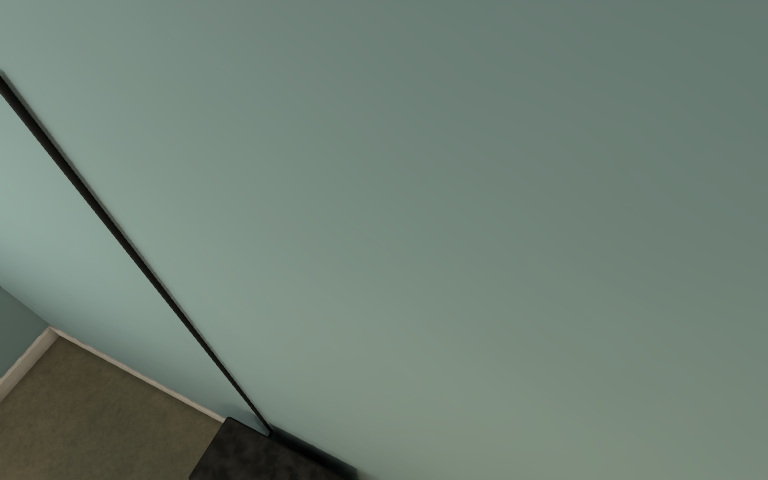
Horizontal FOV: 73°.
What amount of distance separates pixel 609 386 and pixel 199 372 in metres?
1.507

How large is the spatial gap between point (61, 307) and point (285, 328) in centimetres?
157.1

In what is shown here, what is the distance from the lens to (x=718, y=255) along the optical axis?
1.180 feet

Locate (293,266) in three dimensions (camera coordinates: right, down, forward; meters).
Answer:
(-0.122, 0.036, 0.707)

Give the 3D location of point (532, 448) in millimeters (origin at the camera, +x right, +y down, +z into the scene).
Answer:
(239, 335, 842)

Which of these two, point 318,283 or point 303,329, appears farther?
point 303,329

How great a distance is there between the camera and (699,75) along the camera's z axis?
27.2 cm

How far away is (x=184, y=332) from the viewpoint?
1.368 meters

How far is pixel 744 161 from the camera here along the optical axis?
0.978ft

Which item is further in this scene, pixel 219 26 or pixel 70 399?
pixel 70 399

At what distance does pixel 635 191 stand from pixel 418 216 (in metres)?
0.192

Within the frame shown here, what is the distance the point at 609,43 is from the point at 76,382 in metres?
3.080

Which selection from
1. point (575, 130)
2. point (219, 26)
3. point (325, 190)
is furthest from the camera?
point (325, 190)

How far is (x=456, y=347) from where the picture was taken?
67.2 cm

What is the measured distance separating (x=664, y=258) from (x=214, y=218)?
539 mm

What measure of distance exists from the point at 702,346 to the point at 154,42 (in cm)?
54.2

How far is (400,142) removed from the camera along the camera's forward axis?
16.41 inches

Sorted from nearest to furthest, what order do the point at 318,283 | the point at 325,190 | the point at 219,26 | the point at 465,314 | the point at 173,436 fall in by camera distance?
the point at 219,26
the point at 325,190
the point at 465,314
the point at 318,283
the point at 173,436

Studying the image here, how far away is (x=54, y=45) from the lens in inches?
21.32

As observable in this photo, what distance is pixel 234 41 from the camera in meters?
0.413

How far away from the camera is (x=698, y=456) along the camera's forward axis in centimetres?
60.4

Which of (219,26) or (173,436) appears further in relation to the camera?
(173,436)

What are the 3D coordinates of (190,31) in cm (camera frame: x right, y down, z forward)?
(-15.8, -17.0, 42.8)
